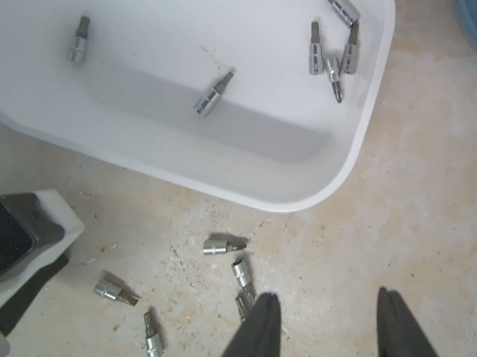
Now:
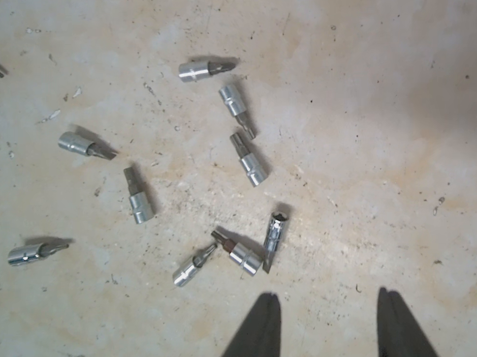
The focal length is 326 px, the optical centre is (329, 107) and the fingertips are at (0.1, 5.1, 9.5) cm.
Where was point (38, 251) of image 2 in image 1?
out of view
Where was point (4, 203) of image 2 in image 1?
[31, 328]
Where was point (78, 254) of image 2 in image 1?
out of view
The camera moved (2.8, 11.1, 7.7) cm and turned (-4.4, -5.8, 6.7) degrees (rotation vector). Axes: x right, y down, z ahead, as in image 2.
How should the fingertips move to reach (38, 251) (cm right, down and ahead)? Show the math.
Same point in image 1: out of view, so can't triangulate
Depth ≈ 21.9 cm
Right of the camera ≈ -19.6 cm
Down from the camera ≈ 9.0 cm
Offset = (right, down, depth) − fingertips = (-19.6, 9.0, 21.9) − (0.1, 5.1, 9.5) = (-19.7, 3.9, 12.4) cm
Between the fingers? no
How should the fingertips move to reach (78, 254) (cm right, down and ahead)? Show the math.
Same point in image 1: out of view, so can't triangulate
Depth ≈ 22.4 cm
Right of the camera ≈ -17.3 cm
Down from the camera ≈ 9.4 cm
Offset = (right, down, depth) − fingertips = (-17.3, 9.4, 22.4) − (0.1, 5.1, 9.5) = (-17.4, 4.3, 12.9) cm
Between the fingers? no
